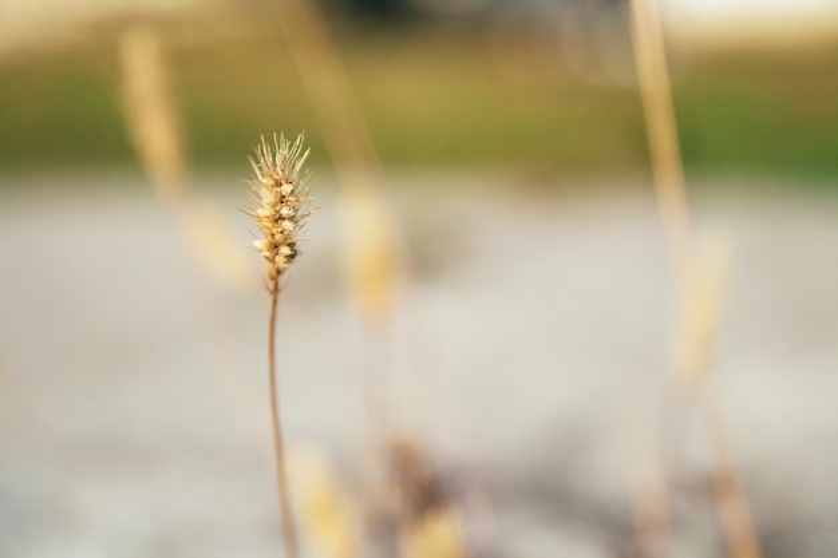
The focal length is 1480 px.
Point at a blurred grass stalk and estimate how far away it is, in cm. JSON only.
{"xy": [184, 200], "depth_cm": 40.7}
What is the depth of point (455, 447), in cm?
51.9
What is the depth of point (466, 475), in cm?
48.9
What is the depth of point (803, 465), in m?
0.485
